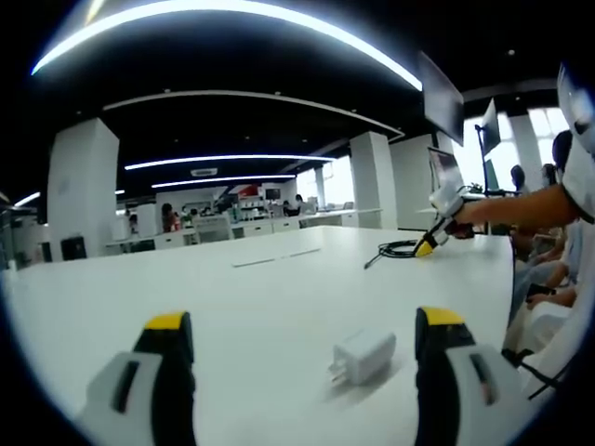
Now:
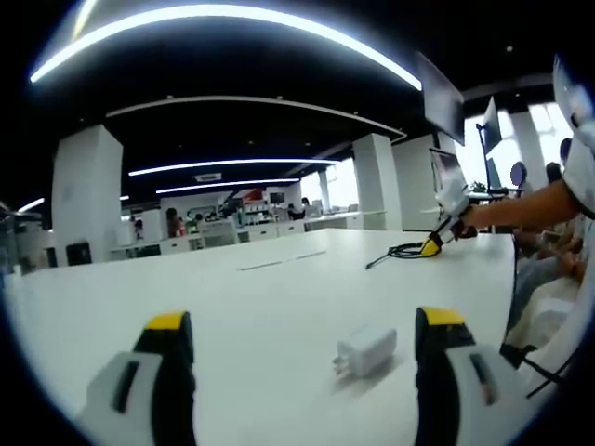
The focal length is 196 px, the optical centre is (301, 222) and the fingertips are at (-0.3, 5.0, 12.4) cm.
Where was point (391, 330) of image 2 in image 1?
[390, 334]
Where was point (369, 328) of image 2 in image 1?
[365, 333]
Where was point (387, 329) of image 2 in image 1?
[385, 333]
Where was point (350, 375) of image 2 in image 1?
[347, 382]
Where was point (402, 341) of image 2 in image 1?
[399, 345]
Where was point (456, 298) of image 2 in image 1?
[453, 299]
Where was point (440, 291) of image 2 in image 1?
[437, 292]
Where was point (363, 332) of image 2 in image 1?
[360, 336]
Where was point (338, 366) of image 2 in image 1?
[334, 373]
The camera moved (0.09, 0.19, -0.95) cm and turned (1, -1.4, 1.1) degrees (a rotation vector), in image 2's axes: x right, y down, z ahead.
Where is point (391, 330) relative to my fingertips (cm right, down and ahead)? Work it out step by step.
In image 1: (390, 334)
Lens distortion: too large to triangulate
Estimated depth ≈ 13.8 cm
Right of the camera ≈ 7.9 cm
Down from the camera ≈ 9.4 cm
Offset = (right, down, depth) − fingertips = (7.9, 9.4, 13.8) − (-0.3, 5.0, 12.4) = (8.2, 4.4, 1.4) cm
Would closing now pinch that exact spot? no
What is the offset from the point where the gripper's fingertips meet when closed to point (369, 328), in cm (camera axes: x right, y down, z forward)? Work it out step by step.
In image 1: (365, 333)
Lens distortion: too large to triangulate
Estimated depth ≈ 14.7 cm
Right of the camera ≈ 6.0 cm
Down from the camera ≈ 9.4 cm
Offset = (right, down, depth) − fingertips = (6.0, 9.4, 14.7) − (-0.3, 5.0, 12.4) = (6.3, 4.4, 2.3) cm
Would closing now pinch that exact spot? no
